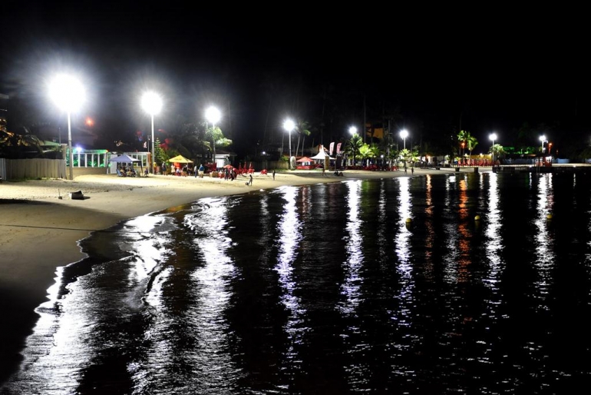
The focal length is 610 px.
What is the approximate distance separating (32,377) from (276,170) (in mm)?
72717

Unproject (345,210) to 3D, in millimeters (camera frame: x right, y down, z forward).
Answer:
(2420, 656, 29984)

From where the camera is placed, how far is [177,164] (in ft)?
205

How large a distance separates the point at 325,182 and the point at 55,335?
171ft

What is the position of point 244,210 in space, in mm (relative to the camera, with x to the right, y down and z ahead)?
(-2472, 613, 29719)

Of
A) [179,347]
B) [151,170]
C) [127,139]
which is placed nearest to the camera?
[179,347]

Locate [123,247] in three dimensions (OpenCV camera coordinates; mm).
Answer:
(-4714, 1382, 16859)

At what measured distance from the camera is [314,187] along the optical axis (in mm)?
51562

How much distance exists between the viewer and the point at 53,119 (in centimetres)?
6712

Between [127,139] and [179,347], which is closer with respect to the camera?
[179,347]

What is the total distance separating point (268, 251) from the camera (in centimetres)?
1714

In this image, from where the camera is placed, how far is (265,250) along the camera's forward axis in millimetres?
17266

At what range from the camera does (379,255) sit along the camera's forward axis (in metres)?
16.6

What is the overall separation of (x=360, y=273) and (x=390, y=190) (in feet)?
113

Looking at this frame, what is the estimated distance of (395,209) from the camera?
31.0 metres

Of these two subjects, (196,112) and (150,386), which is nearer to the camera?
(150,386)

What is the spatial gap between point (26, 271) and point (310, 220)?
1384 cm

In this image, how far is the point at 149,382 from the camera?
7.04 m

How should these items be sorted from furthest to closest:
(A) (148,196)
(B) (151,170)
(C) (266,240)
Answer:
(B) (151,170) > (A) (148,196) > (C) (266,240)

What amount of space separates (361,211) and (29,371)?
23.3 meters

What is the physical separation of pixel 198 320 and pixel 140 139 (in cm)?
6882

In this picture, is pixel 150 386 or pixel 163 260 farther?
pixel 163 260

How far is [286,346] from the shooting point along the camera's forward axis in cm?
848
